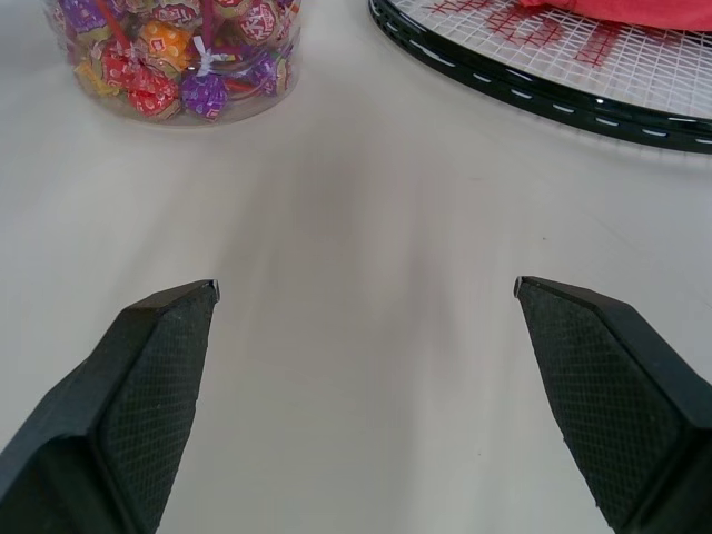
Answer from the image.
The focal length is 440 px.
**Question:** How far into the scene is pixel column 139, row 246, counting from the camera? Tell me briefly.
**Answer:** Somewhere near 18.9 cm.

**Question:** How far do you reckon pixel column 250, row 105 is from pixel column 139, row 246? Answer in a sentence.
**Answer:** It's about 11.4 cm.

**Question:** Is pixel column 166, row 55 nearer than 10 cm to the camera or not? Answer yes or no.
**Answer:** No.

